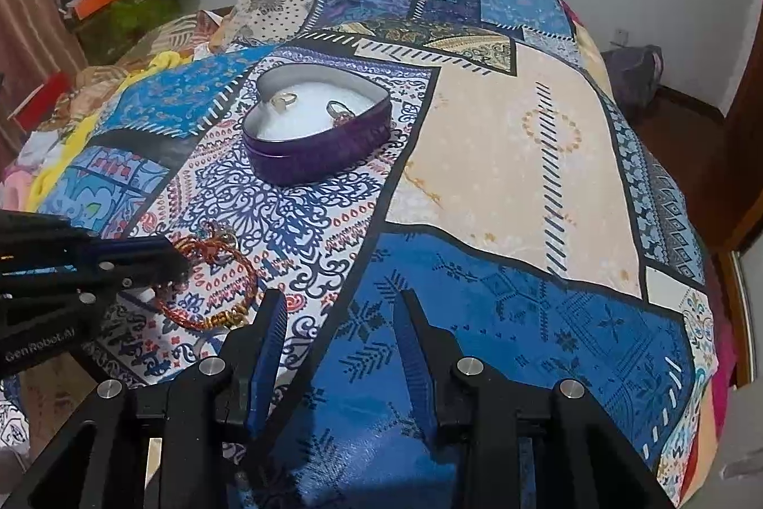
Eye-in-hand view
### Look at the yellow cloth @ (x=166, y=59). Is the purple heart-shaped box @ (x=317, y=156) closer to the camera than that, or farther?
Closer

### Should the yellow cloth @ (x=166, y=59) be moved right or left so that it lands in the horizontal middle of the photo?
Right

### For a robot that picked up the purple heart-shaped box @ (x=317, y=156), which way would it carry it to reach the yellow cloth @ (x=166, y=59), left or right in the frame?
Left

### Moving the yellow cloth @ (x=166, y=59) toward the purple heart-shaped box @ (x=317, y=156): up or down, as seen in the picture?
Down

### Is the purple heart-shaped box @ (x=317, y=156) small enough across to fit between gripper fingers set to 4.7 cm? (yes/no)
No

